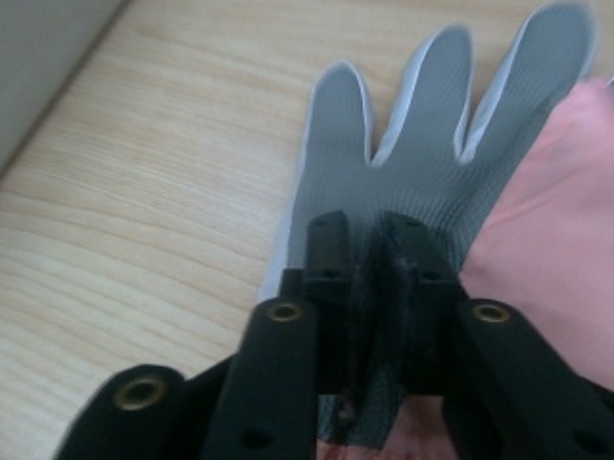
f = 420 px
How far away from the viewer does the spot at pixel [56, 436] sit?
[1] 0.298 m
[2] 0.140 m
[2] 0.140 m
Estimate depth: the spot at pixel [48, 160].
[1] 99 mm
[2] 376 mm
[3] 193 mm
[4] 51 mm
[3] 193 mm
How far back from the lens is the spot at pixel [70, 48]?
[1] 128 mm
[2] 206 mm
[2] 206 mm
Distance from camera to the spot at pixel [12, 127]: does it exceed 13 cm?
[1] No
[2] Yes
[2] Yes
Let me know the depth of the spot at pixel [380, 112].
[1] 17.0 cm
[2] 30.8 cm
[1] 17.0 cm
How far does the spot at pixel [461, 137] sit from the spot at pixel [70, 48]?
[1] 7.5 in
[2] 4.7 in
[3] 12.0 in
[1] 7.5 in
